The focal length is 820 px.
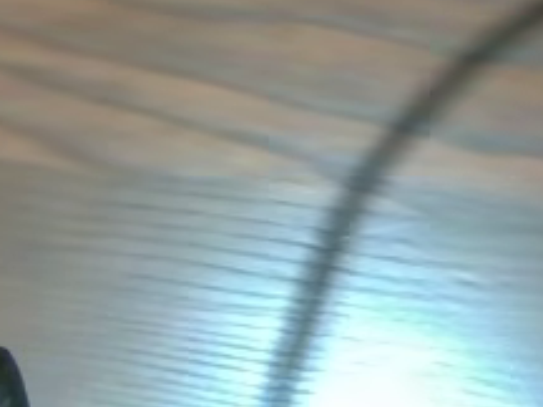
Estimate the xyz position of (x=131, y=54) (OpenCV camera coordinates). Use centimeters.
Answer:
(-4.2, -4.7, 26.2)

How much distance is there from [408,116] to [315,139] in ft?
0.097

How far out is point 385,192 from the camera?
24.3 cm

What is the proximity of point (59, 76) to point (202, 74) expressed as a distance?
0.160 feet

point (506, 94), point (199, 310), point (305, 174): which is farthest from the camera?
point (199, 310)

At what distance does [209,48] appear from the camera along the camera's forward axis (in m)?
0.253

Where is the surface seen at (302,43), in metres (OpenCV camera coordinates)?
(0.010, -0.048, 0.242)

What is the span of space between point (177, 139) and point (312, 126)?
4.4 cm

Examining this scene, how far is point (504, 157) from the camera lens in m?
0.228

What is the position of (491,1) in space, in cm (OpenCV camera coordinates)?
(6.2, -5.7, 22.1)

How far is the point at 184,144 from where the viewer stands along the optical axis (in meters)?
0.262

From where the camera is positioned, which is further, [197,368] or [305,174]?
[197,368]

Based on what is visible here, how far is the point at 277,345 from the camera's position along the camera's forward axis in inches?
10.44

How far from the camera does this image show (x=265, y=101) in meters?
0.250

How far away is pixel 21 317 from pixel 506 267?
164mm

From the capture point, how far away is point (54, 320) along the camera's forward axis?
0.957 feet

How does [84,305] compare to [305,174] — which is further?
[84,305]

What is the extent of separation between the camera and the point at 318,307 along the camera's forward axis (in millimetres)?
258

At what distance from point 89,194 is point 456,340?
126 millimetres

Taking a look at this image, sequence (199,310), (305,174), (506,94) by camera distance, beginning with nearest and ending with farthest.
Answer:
(506,94) → (305,174) → (199,310)

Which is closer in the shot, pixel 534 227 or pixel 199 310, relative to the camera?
pixel 534 227

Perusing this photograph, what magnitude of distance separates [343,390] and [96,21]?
0.454ft

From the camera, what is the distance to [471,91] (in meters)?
0.228
